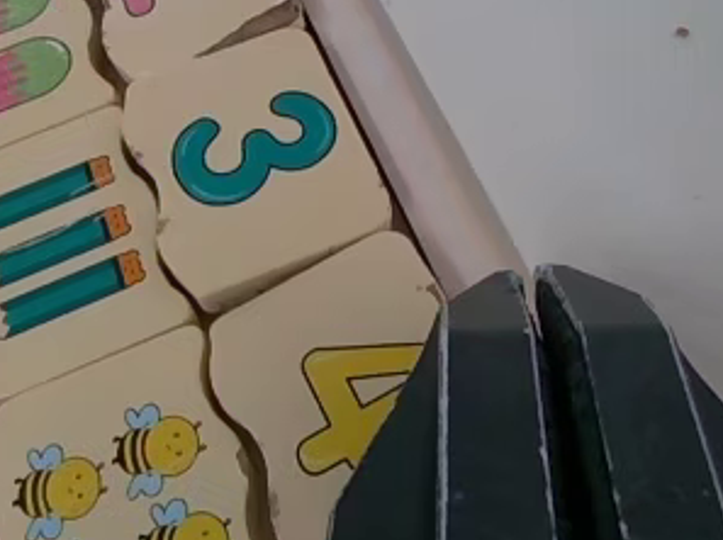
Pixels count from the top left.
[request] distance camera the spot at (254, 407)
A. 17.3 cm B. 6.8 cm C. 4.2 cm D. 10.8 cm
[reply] D
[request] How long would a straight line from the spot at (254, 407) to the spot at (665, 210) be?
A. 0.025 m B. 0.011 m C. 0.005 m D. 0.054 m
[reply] D
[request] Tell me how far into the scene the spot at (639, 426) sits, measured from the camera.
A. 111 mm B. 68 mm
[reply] B
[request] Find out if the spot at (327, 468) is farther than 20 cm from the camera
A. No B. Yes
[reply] A
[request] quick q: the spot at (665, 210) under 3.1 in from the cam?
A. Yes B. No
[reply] B
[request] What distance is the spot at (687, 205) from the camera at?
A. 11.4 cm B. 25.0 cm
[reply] A
